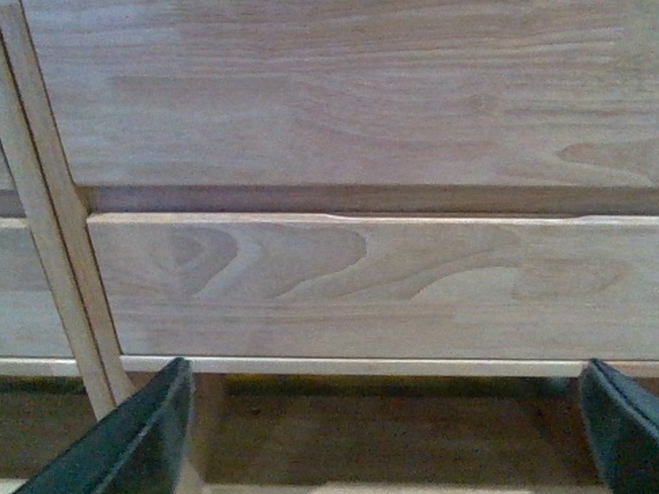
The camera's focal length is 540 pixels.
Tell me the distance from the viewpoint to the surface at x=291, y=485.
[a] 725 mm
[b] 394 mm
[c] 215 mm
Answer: a
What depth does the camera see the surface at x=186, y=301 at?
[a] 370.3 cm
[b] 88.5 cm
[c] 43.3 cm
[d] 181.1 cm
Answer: c
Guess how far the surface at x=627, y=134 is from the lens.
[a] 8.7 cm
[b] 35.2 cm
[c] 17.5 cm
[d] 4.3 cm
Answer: b
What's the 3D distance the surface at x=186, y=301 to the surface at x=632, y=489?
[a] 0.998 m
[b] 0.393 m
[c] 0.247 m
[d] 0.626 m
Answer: b
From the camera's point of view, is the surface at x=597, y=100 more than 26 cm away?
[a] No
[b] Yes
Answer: b
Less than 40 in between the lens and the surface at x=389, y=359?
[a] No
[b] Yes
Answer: b
